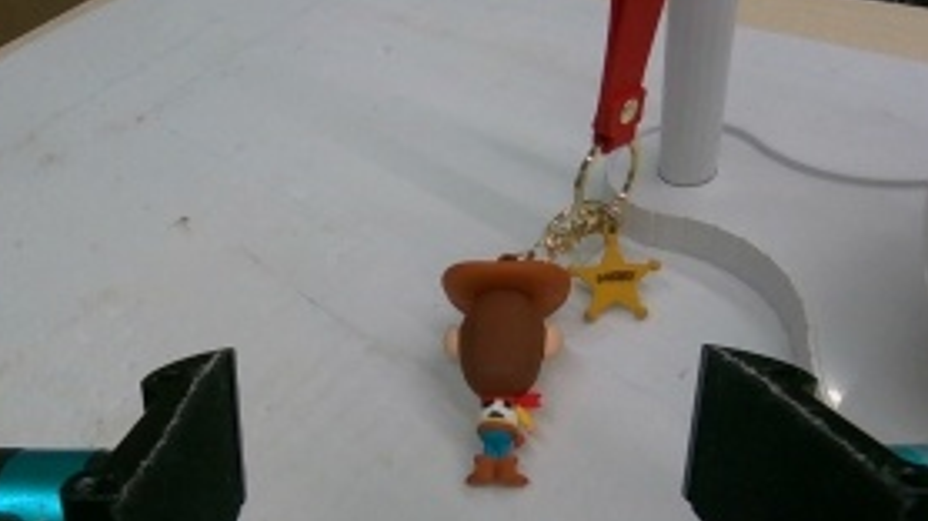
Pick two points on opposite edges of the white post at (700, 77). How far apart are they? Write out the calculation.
Actual span ≈ 1.8 cm
Endpoints: (666, 75), (726, 79)
Span in the image = √((726 − 666)² + (79 − 75)²) = 60 px
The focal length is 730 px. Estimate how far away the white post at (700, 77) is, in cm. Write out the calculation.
Depth = focal length × actual span ÷ span in the image = 730 × 1.8 ÷ 60 = 21.9 cm
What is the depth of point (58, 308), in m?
0.31
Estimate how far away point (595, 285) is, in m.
0.24
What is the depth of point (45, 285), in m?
0.32
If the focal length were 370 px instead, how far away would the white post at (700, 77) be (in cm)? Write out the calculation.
Depth = focal length × actual span ÷ span in the image = 370 × 1.8 ÷ 60 = 11.1 cm
